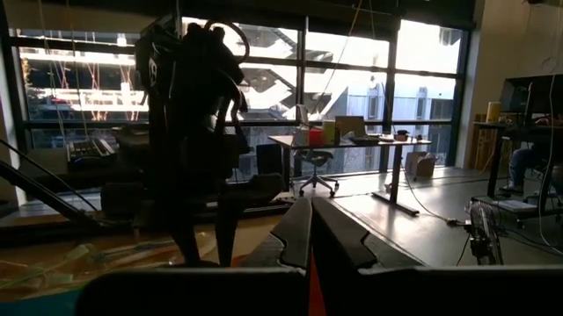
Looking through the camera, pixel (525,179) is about 332.5 centimeters away.
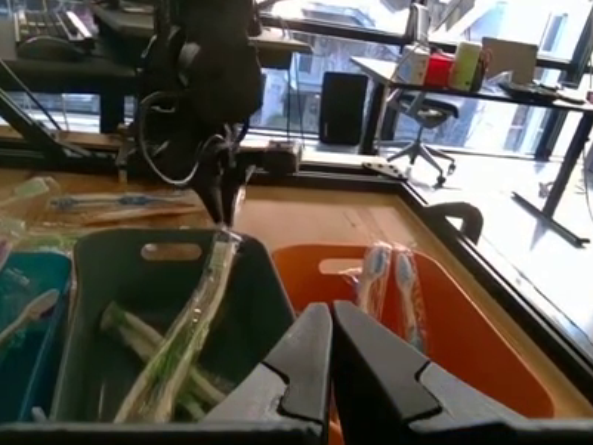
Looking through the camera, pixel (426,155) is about 366.6 centimeters away.
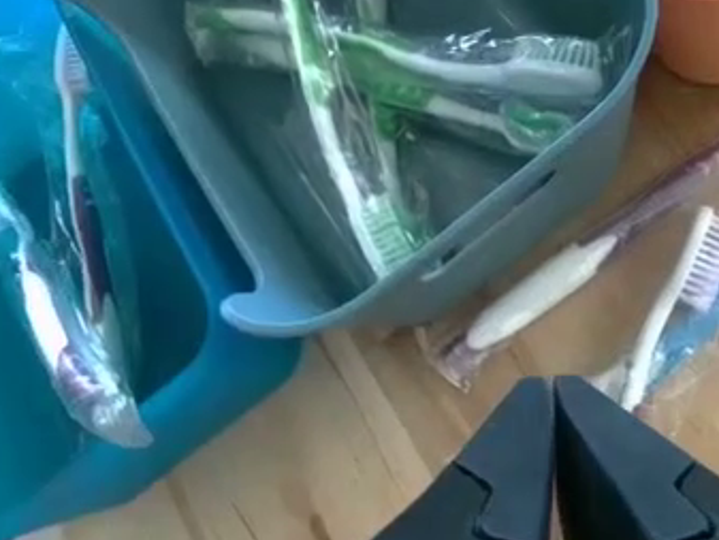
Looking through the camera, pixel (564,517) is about 8.7 centimeters away.
